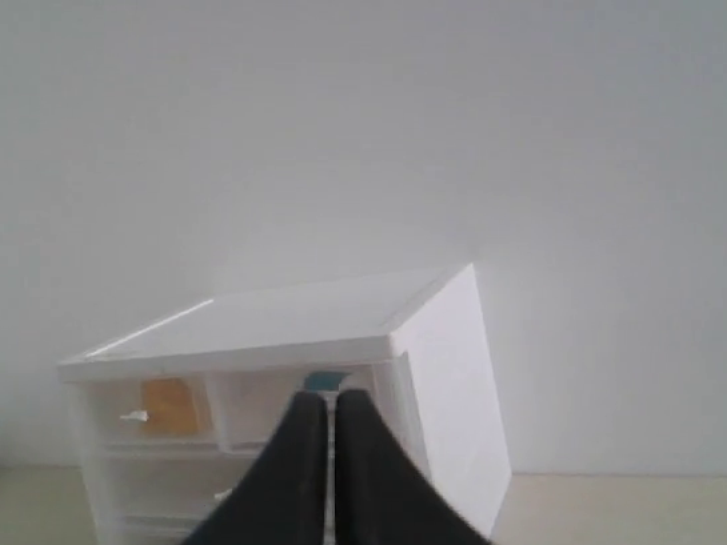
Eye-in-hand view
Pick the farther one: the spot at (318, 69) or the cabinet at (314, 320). The spot at (318, 69) is farther.
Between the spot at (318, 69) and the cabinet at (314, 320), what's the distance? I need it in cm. About 29.8 centimetres, straight-line.
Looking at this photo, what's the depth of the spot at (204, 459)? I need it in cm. That's 58.1 centimetres.
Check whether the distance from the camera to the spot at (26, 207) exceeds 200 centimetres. No
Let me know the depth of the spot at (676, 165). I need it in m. It's 0.613 metres away.
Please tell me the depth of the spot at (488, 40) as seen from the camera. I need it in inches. Somewhere near 25.4 inches.
